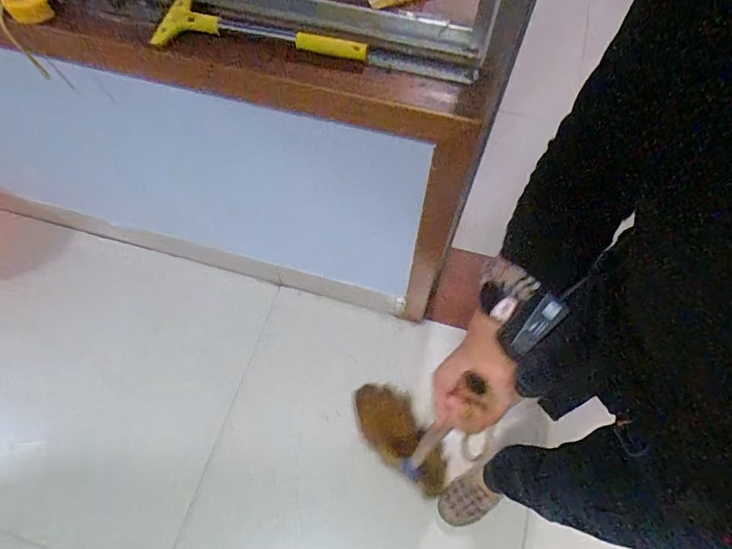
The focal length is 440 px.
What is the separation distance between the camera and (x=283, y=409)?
1198 millimetres

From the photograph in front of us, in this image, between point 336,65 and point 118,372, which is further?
point 118,372

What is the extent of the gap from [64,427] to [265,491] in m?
0.525

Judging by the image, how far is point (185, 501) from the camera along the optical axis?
3.669ft

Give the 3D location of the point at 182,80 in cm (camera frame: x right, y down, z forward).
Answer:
(-26.7, -28.3, 65.6)

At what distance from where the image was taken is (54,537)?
3.580 feet

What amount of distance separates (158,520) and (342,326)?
0.669 meters

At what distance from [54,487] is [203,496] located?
1.196ft

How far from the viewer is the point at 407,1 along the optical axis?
667 millimetres

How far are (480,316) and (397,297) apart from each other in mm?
800

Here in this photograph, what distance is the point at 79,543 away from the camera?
1.090m

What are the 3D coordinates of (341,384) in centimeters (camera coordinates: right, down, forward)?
(-6.5, 30.8, 124.4)

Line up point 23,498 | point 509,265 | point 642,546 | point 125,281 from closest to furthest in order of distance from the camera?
1. point 509,265
2. point 642,546
3. point 23,498
4. point 125,281

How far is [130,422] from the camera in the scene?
3.833ft

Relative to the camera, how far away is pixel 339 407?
122.4cm

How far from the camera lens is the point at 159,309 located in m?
1.290

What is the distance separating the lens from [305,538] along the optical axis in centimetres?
110.8

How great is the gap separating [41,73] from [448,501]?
1.210 m

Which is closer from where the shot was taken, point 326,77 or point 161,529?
point 326,77

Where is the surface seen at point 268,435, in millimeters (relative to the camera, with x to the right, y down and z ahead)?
(-253, 422, 1166)

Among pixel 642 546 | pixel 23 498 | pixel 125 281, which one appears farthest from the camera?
pixel 125 281

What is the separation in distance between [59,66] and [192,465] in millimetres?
940

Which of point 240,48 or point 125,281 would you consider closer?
point 240,48
